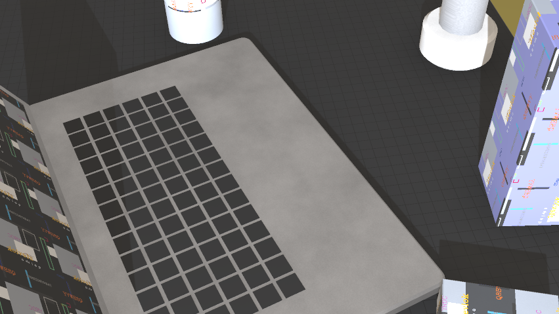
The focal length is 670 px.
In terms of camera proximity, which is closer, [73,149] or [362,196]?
[362,196]

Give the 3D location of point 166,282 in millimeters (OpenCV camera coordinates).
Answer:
(-84, 93, 495)

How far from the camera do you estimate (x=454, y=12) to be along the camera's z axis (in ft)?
2.122

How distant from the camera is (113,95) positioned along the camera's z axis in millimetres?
646

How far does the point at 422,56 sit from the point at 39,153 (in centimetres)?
38.8

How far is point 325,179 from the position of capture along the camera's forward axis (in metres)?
0.563

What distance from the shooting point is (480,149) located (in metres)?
0.601

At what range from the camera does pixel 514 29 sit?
1.803 meters

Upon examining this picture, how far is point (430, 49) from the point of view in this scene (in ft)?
2.214

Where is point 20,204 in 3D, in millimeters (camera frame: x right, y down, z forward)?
(-186, 34, 479)

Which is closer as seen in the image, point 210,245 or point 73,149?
point 210,245

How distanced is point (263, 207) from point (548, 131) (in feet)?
0.733

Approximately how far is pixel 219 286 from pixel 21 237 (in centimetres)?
14.2

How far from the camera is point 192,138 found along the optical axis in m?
0.600

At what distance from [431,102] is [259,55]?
0.179m

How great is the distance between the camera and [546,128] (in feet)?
1.511

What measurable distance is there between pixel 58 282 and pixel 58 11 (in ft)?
1.390

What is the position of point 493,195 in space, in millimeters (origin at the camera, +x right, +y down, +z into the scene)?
(174, 32, 544)

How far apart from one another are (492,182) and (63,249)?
1.116 ft

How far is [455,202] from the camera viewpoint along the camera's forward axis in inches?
21.97
